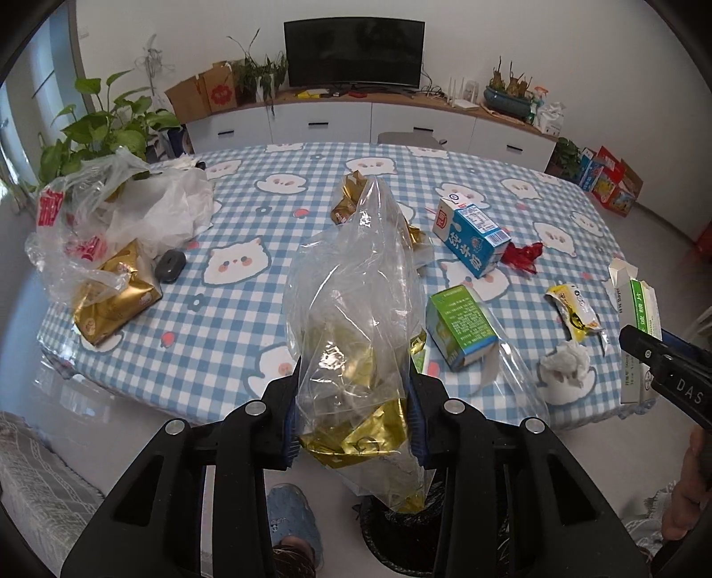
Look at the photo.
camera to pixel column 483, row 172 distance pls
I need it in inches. 20.8 inches
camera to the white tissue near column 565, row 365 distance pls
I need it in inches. 10.0 inches
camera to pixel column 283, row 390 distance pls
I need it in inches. 3.4 inches
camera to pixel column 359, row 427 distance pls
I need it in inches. 3.4 inches
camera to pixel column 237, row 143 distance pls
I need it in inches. 54.5 inches
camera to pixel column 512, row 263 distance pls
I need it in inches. 14.5 inches
